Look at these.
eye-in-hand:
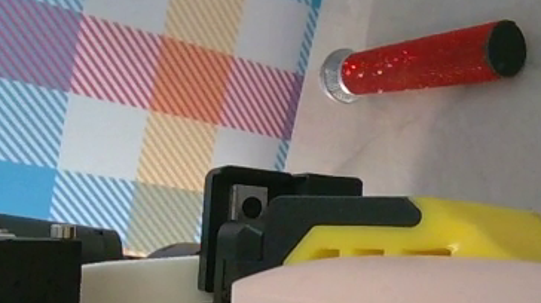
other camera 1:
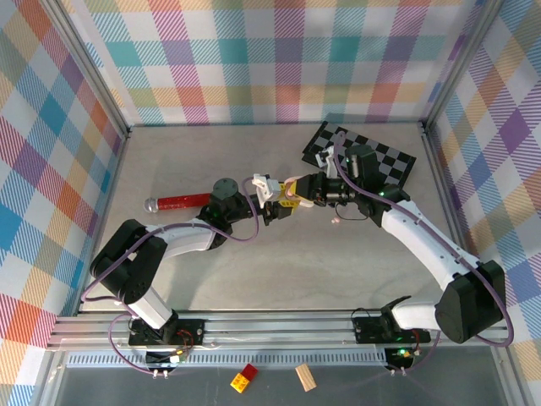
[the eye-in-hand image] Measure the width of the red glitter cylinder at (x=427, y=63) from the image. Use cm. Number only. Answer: 3.7
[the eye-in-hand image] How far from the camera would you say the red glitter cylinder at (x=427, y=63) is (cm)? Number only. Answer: 43.9
